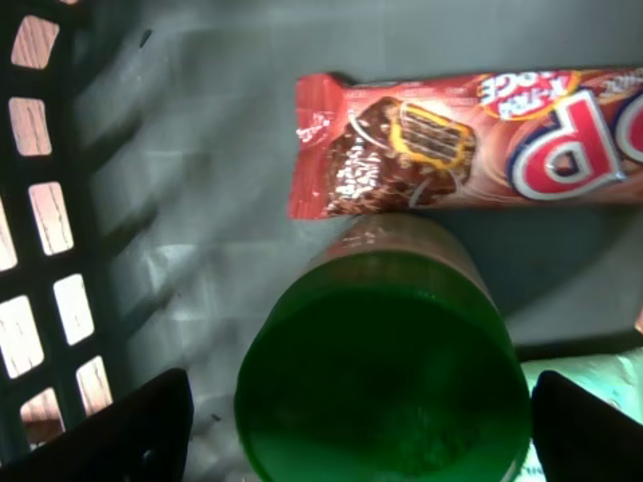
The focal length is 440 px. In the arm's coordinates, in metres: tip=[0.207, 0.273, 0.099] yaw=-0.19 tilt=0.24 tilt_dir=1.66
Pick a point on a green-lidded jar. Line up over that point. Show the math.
Green-lidded jar: pixel (382, 396)
Where the gripper would land: (352, 395)
Gap right in the picture ≈ 0.007 m
Gap up in the picture ≈ 0.005 m
Picture right, in the arm's axes = (cos(yaw), sin(yaw)) = (cos(-0.19), sin(-0.19)) = (0.982, -0.189)
Picture up, in the arm's axes = (-sin(yaw), cos(yaw)) = (0.189, 0.982)
Move = gap right × picture right + gap up × picture up = 0.007 × (0.982, -0.189) + 0.005 × (0.189, 0.982) = (0.008, 0.004) m
New position = tip + move = (0.207, 0.273) + (0.008, 0.004) = (0.215, 0.277) m
Length of the move = √(0.008² + 0.004²) = 0.009 m
Lined up already (within 0.02 m)? 0.009 < 0.02, so yes
